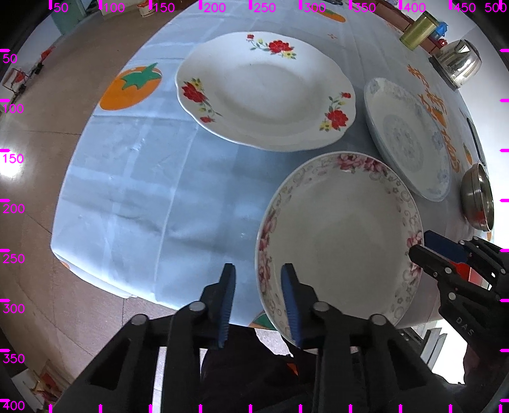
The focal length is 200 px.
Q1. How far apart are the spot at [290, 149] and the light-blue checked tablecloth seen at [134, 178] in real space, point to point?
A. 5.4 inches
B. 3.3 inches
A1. A

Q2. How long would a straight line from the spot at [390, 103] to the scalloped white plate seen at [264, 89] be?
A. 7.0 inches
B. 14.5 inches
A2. A

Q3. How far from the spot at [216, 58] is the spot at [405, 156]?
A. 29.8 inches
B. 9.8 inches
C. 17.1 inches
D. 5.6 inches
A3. B

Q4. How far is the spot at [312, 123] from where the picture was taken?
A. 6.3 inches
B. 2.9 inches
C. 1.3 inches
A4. A

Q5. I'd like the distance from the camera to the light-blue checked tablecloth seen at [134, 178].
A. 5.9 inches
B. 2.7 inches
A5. A

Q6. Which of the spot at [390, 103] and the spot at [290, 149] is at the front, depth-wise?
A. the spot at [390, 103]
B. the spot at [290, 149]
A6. B

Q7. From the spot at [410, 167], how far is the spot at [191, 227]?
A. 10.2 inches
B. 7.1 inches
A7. A

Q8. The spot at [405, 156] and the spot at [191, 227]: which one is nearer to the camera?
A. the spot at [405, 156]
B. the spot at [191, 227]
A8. B

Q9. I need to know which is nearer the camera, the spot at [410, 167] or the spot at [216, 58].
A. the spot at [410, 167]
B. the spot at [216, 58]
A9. B

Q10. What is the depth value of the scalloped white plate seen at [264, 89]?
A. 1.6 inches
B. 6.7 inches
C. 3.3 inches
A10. B

